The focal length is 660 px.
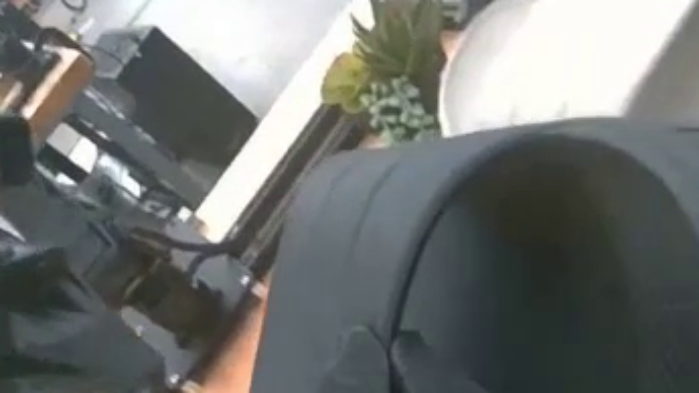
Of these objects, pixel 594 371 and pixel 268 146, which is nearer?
pixel 594 371

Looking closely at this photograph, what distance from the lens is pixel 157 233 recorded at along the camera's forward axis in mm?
560

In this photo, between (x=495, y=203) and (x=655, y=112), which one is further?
(x=655, y=112)

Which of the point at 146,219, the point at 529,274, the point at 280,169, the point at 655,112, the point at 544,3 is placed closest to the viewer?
the point at 529,274

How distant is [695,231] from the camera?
4.14 inches

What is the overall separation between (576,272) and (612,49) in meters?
0.089

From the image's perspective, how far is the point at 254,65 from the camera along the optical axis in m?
3.132

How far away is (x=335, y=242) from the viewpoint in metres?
0.128

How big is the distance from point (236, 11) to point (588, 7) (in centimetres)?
368.3

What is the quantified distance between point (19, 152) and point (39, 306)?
6.8cm

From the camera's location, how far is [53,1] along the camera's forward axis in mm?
4906

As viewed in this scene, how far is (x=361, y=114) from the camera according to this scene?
0.567 meters

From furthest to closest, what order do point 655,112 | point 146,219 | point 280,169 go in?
point 280,169, point 146,219, point 655,112

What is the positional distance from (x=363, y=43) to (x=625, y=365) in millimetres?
443

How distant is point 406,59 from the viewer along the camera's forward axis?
0.521m

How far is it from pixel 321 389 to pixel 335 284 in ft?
0.147

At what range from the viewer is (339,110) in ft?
2.170

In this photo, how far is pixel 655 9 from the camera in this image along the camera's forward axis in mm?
185

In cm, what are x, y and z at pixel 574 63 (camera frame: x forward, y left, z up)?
(19.9, -6.6, 3.9)

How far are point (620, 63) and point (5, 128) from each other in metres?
0.232

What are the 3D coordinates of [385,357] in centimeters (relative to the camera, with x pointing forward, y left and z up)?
(8.8, -0.5, -2.2)

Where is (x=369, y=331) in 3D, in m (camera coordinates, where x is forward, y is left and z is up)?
(0.098, -0.003, -0.020)

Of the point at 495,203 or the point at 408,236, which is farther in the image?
the point at 495,203
